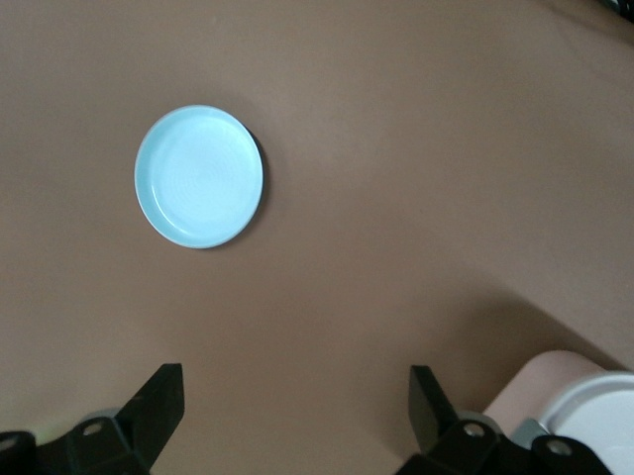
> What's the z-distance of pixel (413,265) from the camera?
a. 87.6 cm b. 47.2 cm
b
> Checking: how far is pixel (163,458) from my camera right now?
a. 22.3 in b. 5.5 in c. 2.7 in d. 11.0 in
a
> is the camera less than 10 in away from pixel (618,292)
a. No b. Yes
a
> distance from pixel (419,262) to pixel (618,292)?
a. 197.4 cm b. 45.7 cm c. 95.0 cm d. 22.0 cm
d
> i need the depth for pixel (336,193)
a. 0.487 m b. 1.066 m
a
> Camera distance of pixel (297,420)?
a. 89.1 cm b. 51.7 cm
b
